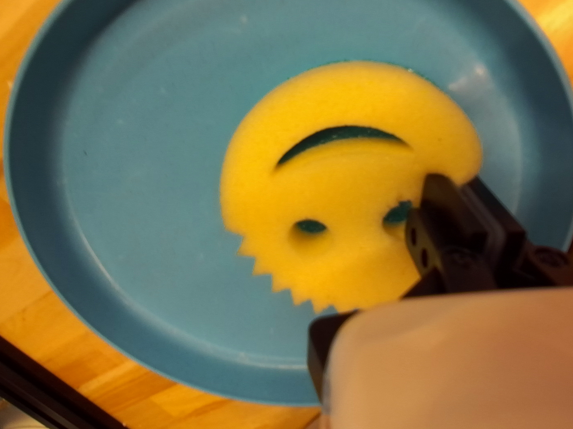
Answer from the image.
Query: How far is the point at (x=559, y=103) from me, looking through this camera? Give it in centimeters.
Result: 16.0 centimeters.
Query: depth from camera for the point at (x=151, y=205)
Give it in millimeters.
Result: 211 millimeters.
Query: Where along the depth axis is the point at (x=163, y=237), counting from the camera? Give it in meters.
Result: 0.221 meters.
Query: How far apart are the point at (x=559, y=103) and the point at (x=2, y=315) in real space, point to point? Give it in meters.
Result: 0.317 meters.
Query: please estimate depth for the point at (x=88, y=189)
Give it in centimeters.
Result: 20.8 centimeters.
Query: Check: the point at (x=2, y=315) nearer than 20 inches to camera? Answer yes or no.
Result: Yes.
